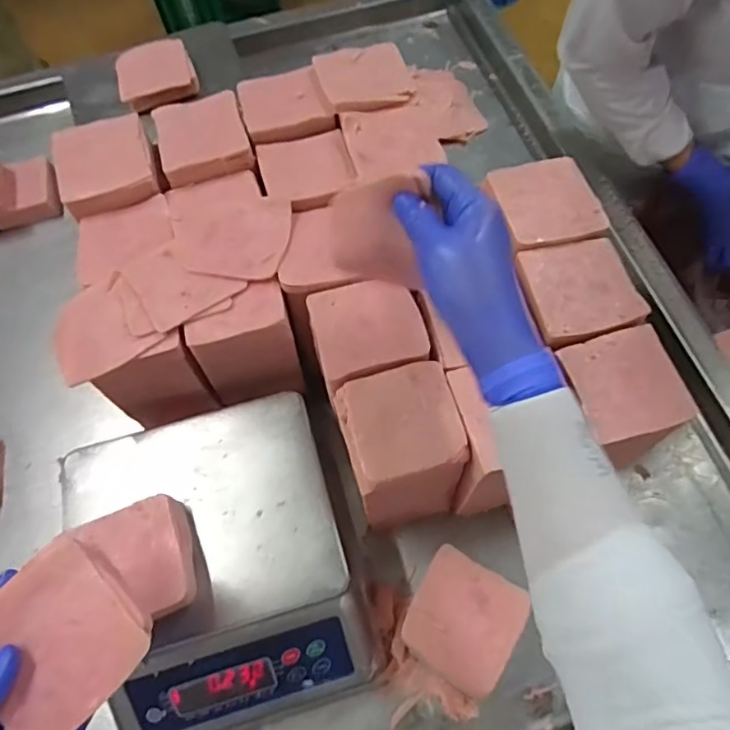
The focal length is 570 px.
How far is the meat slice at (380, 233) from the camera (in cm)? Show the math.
Opposite edges: (410, 172), (410, 289)
Real span ≈ 8.2 cm
Span in pixels = 289 - 172 = 117 px
Distance from the camera = focal length * real span / span in pixels = 570 * 8.2 / 117 = 39.9 cm
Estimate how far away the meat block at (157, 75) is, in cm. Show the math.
Opposite edges: (118, 90), (194, 66)
Real span ≈ 9.9 cm
Span in pixels = sqrt((194 - 118)^2 + (90 - 66)^2) = 80 px
Distance from the camera = focal length * real span / span in pixels = 570 * 9.9 / 80 = 70.5 cm
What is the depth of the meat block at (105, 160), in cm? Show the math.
Opposite edges: (56, 179), (154, 154)
Real span ≈ 10.0 cm
Span in pixels = sqrt((154 - 56)^2 + (179 - 154)^2) = 101 px
Distance from the camera = focal length * real span / span in pixels = 570 * 10.0 / 101 = 56.4 cm
